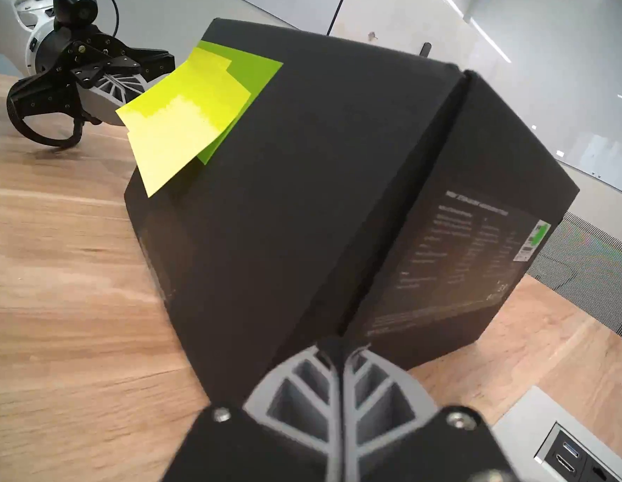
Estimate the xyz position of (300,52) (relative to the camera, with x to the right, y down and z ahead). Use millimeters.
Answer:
(-6, -87, 153)

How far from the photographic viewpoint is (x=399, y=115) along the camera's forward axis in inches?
4.20

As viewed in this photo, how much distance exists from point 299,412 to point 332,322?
39 millimetres

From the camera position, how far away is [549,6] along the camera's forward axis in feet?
6.762

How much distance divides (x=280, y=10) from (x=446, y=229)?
2.165 m

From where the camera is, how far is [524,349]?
0.314 meters

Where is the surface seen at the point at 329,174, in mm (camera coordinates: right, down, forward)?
(6, -23, 119)

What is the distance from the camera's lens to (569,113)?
1.977 metres

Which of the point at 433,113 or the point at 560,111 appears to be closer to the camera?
the point at 433,113

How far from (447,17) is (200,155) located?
2.595m

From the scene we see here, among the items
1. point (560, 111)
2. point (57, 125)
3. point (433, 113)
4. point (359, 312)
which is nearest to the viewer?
point (433, 113)

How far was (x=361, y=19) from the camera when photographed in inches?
72.76

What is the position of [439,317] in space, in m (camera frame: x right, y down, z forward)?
(0.075, 0.044, 0.191)

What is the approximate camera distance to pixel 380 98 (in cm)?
11.2

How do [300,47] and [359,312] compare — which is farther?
[300,47]

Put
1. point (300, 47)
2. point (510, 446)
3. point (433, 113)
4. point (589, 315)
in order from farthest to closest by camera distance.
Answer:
point (589, 315) > point (510, 446) > point (300, 47) > point (433, 113)

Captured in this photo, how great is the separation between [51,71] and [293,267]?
299 millimetres

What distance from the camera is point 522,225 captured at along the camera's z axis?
190mm

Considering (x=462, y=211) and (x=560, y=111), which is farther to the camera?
(x=560, y=111)

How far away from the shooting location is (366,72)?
0.119 meters

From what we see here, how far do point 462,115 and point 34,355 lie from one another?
0.604ft

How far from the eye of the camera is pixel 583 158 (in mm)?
1902

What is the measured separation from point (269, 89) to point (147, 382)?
14.2 cm
